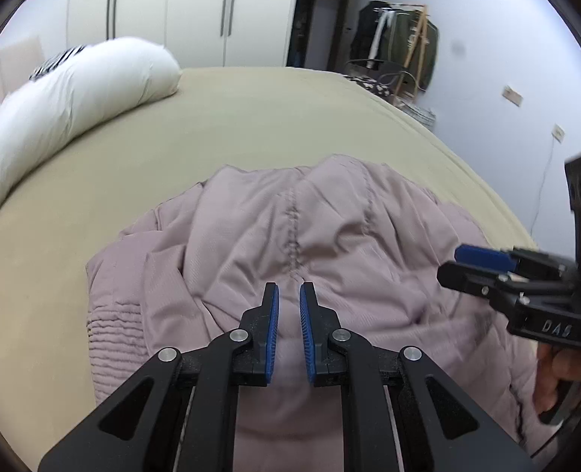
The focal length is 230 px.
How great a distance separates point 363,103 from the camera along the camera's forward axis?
741 mm

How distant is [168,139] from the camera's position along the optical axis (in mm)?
421

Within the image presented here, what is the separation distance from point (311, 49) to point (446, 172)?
426.2 cm

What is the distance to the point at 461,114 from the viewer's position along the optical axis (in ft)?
4.291

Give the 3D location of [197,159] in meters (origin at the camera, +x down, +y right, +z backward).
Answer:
(-0.135, -0.165, -0.375)

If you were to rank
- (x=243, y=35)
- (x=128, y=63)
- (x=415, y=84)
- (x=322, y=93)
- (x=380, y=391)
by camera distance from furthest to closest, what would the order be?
(x=415, y=84) > (x=243, y=35) > (x=322, y=93) > (x=128, y=63) > (x=380, y=391)

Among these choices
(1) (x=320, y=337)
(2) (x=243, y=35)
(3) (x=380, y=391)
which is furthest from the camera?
(2) (x=243, y=35)

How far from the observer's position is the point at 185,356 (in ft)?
0.227

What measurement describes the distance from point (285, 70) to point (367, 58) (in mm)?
1308

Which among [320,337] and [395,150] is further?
[395,150]

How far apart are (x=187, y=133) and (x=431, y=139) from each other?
72.5cm

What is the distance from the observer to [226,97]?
61.3 centimetres

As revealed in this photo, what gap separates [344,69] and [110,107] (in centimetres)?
235.2

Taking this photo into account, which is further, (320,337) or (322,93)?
(322,93)

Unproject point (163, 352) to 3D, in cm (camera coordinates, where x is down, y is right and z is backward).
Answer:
(4.1, -4.5, -6.6)

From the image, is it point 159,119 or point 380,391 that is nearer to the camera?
point 380,391

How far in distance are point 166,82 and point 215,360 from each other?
2.578ft

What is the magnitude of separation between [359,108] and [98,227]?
0.785 m

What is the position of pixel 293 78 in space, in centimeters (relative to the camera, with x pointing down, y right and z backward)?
(-70.9, 1.7, -87.9)

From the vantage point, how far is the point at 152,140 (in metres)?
0.415

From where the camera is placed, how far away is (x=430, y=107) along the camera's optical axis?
5.276 feet

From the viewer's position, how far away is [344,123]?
0.555 meters

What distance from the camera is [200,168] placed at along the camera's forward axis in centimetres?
35.9
